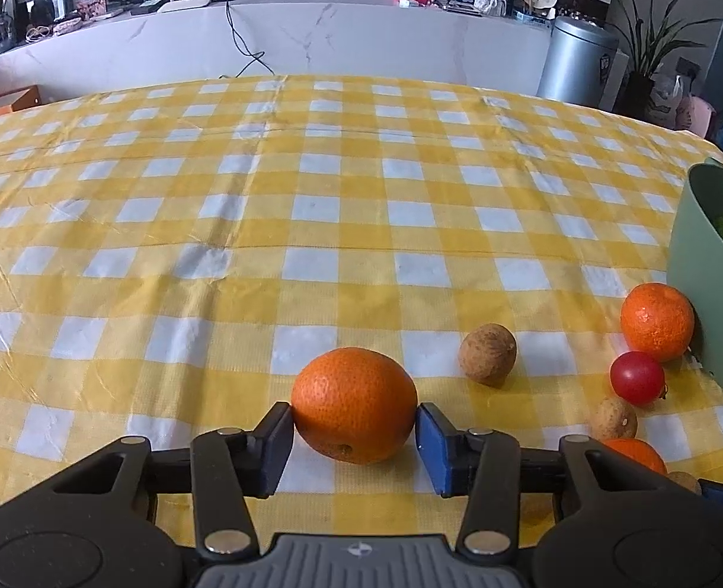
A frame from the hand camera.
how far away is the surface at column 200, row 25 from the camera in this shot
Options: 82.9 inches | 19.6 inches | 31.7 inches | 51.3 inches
51.3 inches
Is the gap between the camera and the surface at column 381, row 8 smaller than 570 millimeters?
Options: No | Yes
No
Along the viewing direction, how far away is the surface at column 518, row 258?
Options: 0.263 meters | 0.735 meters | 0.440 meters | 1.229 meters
0.263 meters
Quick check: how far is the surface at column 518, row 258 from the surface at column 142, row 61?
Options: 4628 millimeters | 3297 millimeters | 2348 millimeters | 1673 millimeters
1673 millimeters
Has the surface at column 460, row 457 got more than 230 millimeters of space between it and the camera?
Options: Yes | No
No
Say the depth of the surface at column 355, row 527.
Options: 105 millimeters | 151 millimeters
151 millimeters
